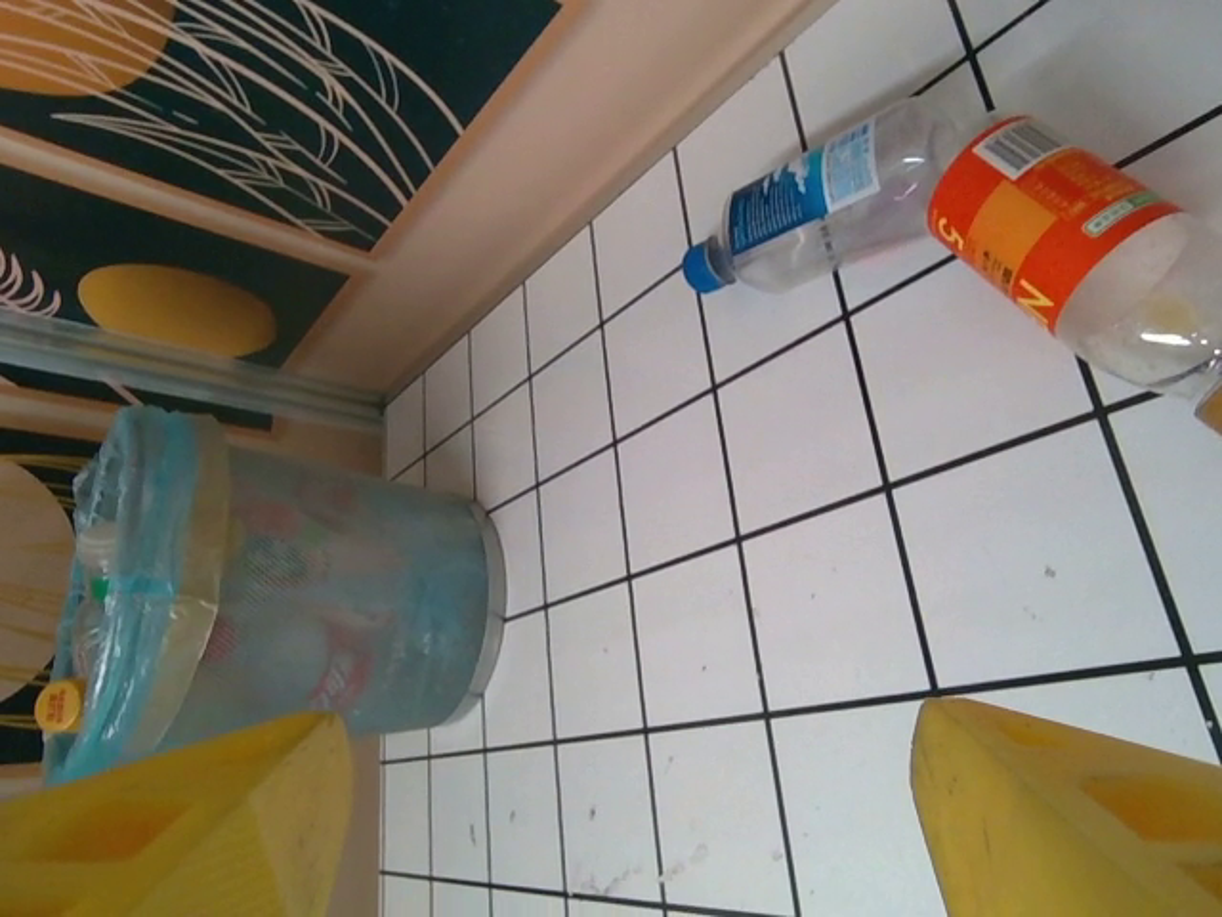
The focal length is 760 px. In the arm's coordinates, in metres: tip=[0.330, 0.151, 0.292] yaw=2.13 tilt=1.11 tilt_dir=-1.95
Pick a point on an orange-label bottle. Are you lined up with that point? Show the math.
Orange-label bottle: at (1043, 209)
Going straight down, the gripper lands: right of the picture
Offset right in the picture ≈ 0.000 m
Offset up in the picture ≈ 0.184 m
Picture right, in the arm's axes = (cos(yaw), sin(yaw)) = (cos(2.13), sin(2.13)) = (-0.531, 0.848)
Picture up, in the arm's axes = (-sin(yaw), cos(yaw)) = (-0.848, -0.531)
Move = offset right × picture right + offset up × picture up = 0.000 × (-0.531, 0.848) + 0.184 × (-0.848, -0.531) = (-0.156, -0.098) m
New position = tip + move = (0.330, 0.151) + (-0.156, -0.098) = (0.174, 0.053) m
Length of the move = √((-0.156)² + (-0.098)²) = 0.184 m
Lined up (within 0.02 m)? 0.184 ≥ 0.02, so no
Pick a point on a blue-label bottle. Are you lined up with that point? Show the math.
Blue-label bottle: at (821, 191)
Going straight down, the gripper lands: right of the picture
Offset right in the picture ≈ -0.092 m
Offset up in the picture ≈ 0.250 m
Picture right, in the arm's axes = (cos(yaw), sin(yaw)) = (cos(2.13), sin(2.13)) = (-0.531, 0.848)
Picture up, in the arm's axes = (-sin(yaw), cos(yaw)) = (-0.848, -0.531)
Move = offset right × picture right + offset up × picture up = -0.092 × (-0.531, 0.848) + 0.250 × (-0.848, -0.531) = (-0.163, -0.211) m
New position = tip + move = (0.330, 0.151) + (-0.163, -0.211) = (0.167, -0.060) m
Length of the move = √((-0.163)² + (-0.211)²) = 0.267 m
Lined up (within 0.02 m)? 0.267 ≥ 0.02, so no
